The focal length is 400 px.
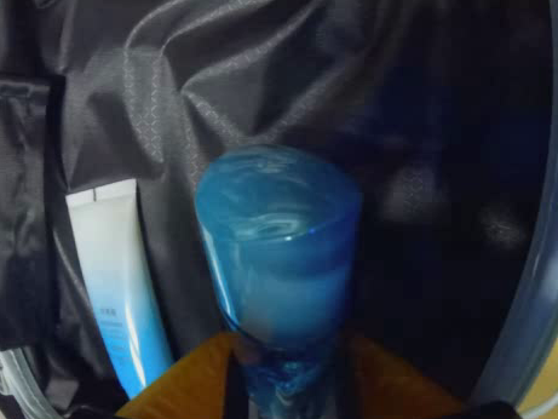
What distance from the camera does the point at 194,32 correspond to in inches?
7.26

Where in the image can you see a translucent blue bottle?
(277, 239)

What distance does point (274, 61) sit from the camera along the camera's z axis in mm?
177

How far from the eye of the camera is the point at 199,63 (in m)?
0.187

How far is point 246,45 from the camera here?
0.180m

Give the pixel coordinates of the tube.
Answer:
[118, 287]

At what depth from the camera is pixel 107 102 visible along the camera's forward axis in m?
0.206

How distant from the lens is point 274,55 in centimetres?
17.6
